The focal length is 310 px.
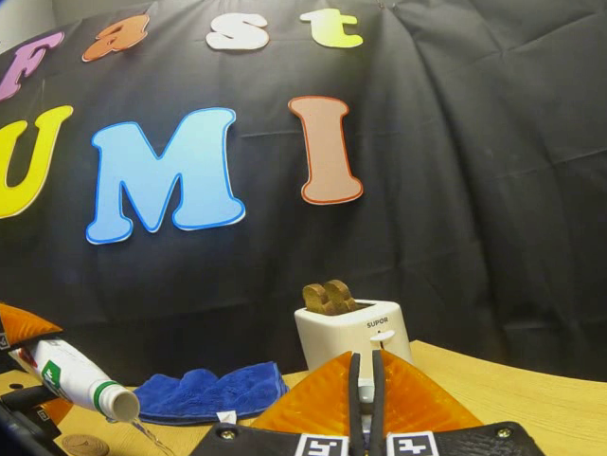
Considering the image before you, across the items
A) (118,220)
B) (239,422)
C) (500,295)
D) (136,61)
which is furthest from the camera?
(136,61)

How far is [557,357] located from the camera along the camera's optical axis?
34.3 cm

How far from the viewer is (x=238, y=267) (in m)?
0.60

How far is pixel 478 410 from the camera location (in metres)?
0.25

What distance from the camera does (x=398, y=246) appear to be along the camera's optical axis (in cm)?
70.9

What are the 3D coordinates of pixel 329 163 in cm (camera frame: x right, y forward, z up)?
(5.9, 72.3, 17.7)

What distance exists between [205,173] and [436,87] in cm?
64.1

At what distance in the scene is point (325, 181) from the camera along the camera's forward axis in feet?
2.31

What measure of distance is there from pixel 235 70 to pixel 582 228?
918 millimetres

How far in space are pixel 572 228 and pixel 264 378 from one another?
1.943ft

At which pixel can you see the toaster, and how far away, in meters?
[350, 327], 0.362 meters

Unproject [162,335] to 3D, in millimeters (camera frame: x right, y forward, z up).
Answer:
(-289, 529, -237)

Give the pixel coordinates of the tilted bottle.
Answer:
[76,379]

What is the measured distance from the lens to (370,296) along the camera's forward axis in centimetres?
66.5

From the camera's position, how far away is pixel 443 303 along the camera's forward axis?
0.61m

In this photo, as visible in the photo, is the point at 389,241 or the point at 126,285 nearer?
the point at 126,285

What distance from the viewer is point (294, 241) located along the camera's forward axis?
25.59 inches

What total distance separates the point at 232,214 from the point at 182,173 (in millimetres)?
151

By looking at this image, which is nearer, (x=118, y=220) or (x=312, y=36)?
(x=118, y=220)
